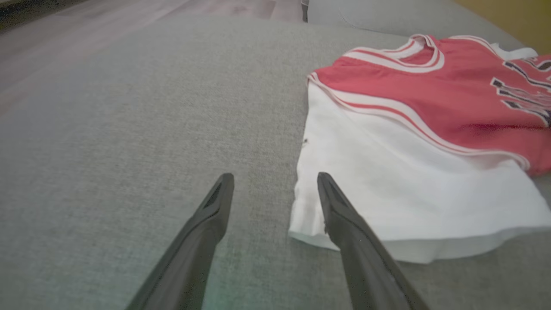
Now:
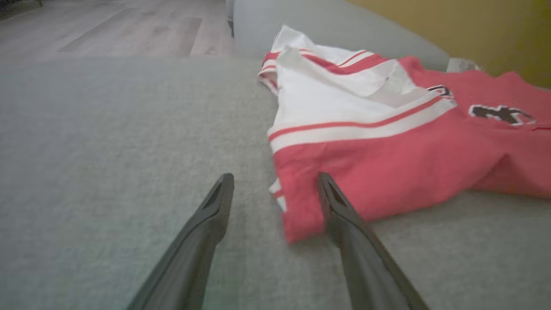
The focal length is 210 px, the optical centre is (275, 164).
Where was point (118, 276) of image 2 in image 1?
[293, 99]
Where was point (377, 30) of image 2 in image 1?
[457, 18]
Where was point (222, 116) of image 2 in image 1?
[332, 50]
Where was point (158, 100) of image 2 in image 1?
[288, 38]
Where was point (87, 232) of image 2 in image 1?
[272, 83]
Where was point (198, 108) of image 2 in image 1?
[315, 45]
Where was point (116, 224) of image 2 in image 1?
[286, 83]
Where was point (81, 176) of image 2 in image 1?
[259, 64]
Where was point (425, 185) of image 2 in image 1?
[470, 91]
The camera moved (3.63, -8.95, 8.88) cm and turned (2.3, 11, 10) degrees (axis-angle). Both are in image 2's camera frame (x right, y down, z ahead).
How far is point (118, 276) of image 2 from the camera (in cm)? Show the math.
Match in image 1: (293, 99)
Lens distortion: too large to triangulate
Depth by eye: about 8.1 cm
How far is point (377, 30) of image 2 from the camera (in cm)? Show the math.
Match in image 1: (457, 18)
Lens distortion: too large to triangulate
Depth by eye: about 53.4 cm
